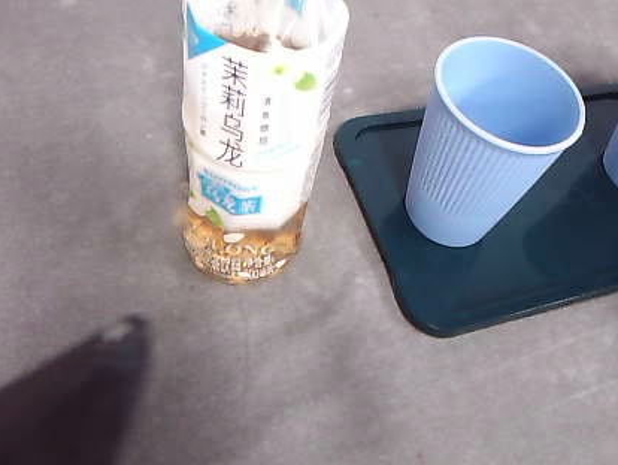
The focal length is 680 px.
To grab the bottle at (x=264, y=12) from the side while staying clear of the blue cup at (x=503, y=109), approach from its left or right side, camera's view?
=> left
If something were placed exactly halfway between the bottle at (x=264, y=12) and the blue cup, would it appear to the right of the bottle at (x=264, y=12)?
=> yes
If both were identical tools, which would look larger to this wrist camera, the bottle at (x=264, y=12) or the blue cup?
=> the bottle
Would the blue cup need a longer hook than the bottle at (x=264, y=12) to pull it in to the camera?
=> yes
